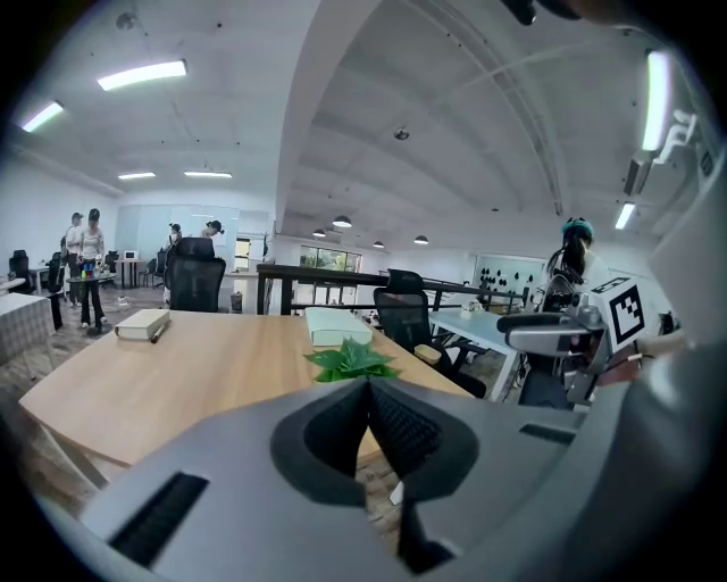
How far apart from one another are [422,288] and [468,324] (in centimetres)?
50.8

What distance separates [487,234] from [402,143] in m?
4.218

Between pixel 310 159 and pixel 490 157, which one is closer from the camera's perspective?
pixel 490 157

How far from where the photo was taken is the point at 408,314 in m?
1.178

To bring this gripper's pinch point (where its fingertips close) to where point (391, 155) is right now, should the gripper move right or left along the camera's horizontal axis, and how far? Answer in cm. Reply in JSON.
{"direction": "right", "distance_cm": 61.3}

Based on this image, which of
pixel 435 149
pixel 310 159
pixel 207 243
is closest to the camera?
pixel 207 243

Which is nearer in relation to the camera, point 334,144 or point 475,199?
point 334,144

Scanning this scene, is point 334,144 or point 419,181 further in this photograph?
point 419,181

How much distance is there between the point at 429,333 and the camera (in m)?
1.236

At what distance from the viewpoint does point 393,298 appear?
114.0 cm

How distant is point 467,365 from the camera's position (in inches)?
83.15

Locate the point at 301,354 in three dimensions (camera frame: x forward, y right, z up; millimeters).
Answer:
(531, -202, -204)

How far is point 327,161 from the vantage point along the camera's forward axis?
3539 mm

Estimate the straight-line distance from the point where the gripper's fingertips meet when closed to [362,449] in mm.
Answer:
256

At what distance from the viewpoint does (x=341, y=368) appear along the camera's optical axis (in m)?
0.289

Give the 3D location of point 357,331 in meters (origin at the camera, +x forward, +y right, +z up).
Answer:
(0.665, -0.022, -0.153)

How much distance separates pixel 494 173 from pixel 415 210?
318.0 cm

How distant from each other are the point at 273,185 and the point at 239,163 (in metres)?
1.163

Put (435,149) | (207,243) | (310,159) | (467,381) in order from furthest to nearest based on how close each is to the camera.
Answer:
(310,159) → (435,149) → (207,243) → (467,381)

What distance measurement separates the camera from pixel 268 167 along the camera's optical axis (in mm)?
3657

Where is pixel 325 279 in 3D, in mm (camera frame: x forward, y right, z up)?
(1052, -233, 85)

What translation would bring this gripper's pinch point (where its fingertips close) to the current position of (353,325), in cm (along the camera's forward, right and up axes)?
(61.6, -4.6, -8.9)

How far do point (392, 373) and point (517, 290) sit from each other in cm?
707.7

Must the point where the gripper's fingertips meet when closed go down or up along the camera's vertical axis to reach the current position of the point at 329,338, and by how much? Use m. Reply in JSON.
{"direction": "down", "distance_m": 0.117}

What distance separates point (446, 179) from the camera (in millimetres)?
3609

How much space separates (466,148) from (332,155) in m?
2.839

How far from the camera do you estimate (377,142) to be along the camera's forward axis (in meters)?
2.778
